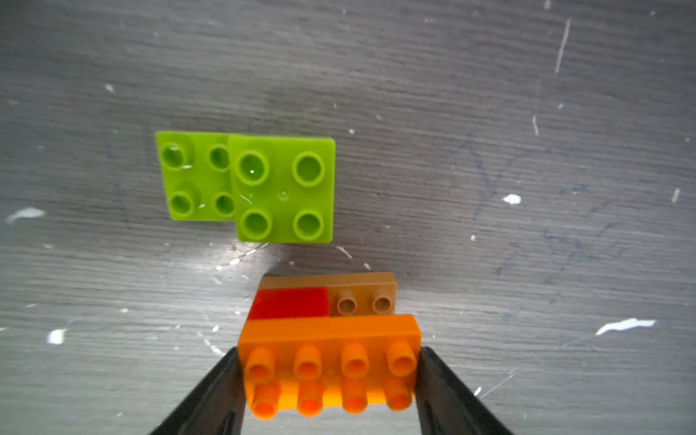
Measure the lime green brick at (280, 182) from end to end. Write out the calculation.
Actual size ~ 2.9 cm
Edge pixels: (279, 242), (281, 137)
Size in the image = sqrt((281 - 279)**2 + (242 - 137)**2) = 105 px
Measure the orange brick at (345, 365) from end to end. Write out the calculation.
Actual size ~ 5.6 cm
Edge pixels: (243, 370), (416, 362)
Size in the image = sqrt((416 - 243)**2 + (370 - 362)**2) = 173 px
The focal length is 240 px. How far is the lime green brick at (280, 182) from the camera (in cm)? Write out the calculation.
Distance = focal length * actual size / size in the image = 240 * 2.9 / 105 = 6.6 cm
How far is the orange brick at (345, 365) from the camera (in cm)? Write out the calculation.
Distance = focal length * actual size / size in the image = 240 * 5.6 / 173 = 7.8 cm
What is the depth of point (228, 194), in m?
0.09
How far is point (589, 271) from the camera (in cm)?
11.9
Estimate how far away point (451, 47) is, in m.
0.09
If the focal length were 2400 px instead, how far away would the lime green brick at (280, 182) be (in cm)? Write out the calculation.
Distance = focal length * actual size / size in the image = 2400 * 2.9 / 105 = 66.3 cm
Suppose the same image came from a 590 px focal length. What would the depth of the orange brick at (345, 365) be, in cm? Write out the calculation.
Distance = focal length * actual size / size in the image = 590 * 5.6 / 173 = 19.1 cm
